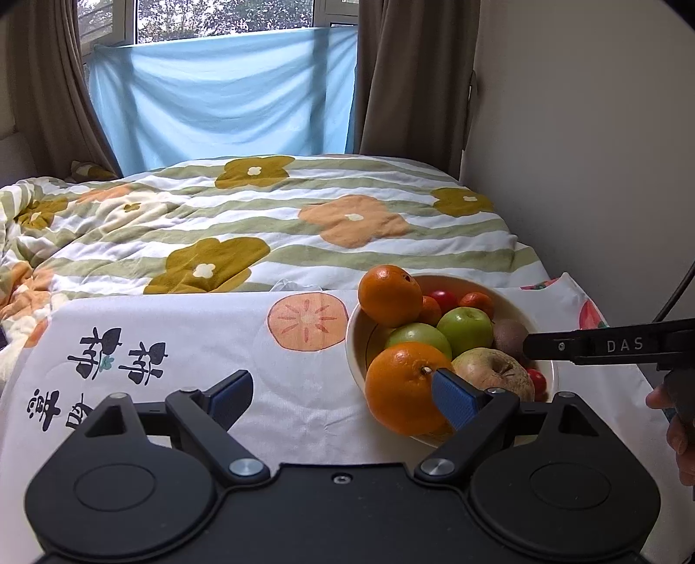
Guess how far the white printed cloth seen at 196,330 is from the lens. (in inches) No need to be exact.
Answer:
12 inches
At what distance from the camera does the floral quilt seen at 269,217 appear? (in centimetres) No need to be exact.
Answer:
84 centimetres
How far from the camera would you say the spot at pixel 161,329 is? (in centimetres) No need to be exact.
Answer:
30 centimetres
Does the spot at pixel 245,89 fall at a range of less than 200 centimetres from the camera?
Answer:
Yes
